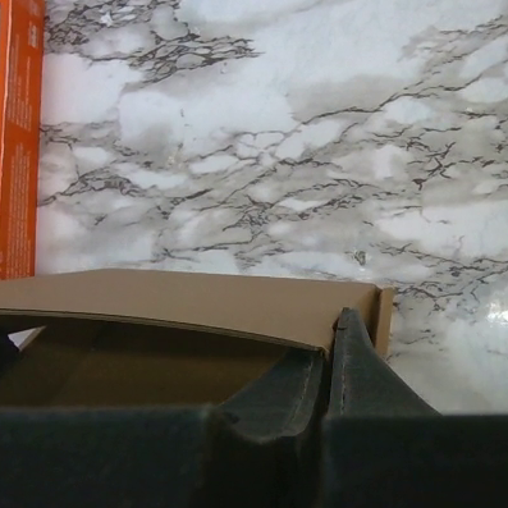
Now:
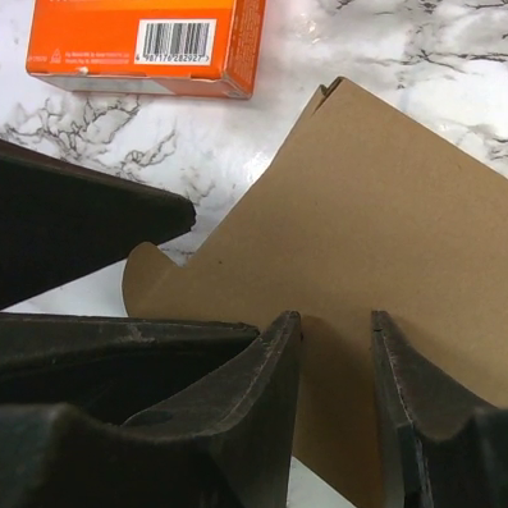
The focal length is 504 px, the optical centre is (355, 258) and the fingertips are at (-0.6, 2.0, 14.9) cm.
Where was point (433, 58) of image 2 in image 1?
[174, 254]
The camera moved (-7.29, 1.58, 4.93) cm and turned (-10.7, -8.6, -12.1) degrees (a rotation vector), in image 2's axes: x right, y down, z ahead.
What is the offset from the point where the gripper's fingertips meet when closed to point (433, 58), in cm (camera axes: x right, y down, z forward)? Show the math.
Match in image 1: (174, 254)
Lens distortion: small
With the camera's turn undone = (174, 254) rotated by (10.7, 8.6, 12.1) degrees = (266, 131)
Shift in x = 266 − 433 = -167 px
Pixels from centre = 266 − 355 = -89 px
Depth = (focal length × move right − pixels from centre × move ahead) ÷ shift = (504 × (-7.29) − (-89) × 4.93) ÷ (-167) = (-3674.16 − (-438.77)) ÷ (-167) = -3235.39 ÷ (-167) = 19.4 cm
Right of the camera = (x − centre x) × depth ÷ focal length = (433 − 355) × 19.4 ÷ 504 = 3.0 cm
Down from the camera = (y − centre y) × depth ÷ focal length = (58 − 258) × 19.4 ÷ 504 = -7.7 cm
Offset = (right, down, depth) − fingertips = (3.0, -7.7, 19.4) − (-0.6, 2.0, 14.9) = (3.6, -9.7, 4.5) cm
Is that point where the fingertips would close? no
